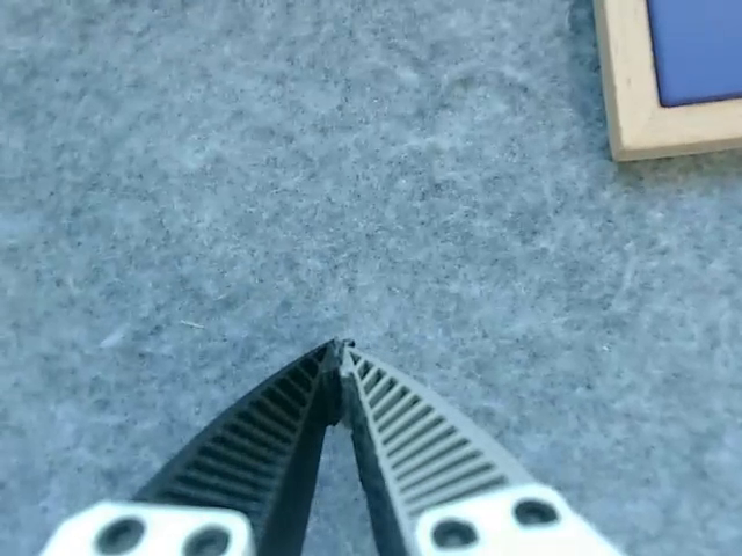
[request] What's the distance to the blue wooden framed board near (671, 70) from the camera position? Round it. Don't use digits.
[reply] twelve centimetres
